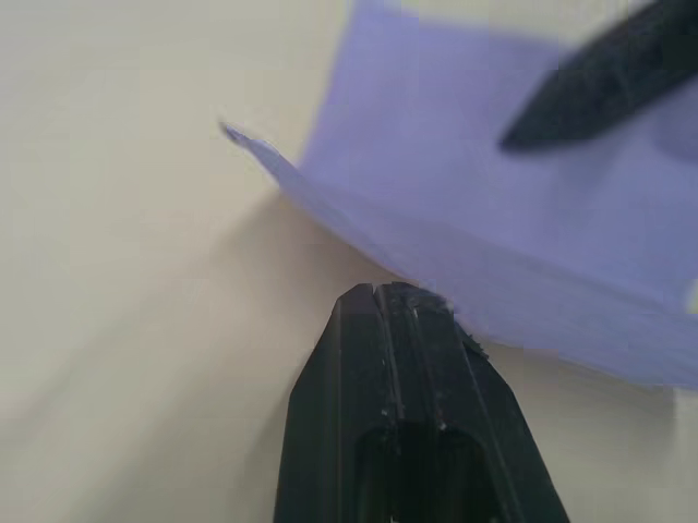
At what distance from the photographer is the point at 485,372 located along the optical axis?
2.54 inches

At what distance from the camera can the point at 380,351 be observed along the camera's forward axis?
0.064m

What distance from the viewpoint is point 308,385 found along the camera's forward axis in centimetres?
6.4

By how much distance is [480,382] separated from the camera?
62 millimetres

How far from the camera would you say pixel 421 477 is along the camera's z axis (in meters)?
0.056

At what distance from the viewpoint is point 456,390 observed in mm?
59

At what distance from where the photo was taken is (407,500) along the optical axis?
0.055 metres

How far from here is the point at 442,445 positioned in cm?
5.5

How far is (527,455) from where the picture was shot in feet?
0.181
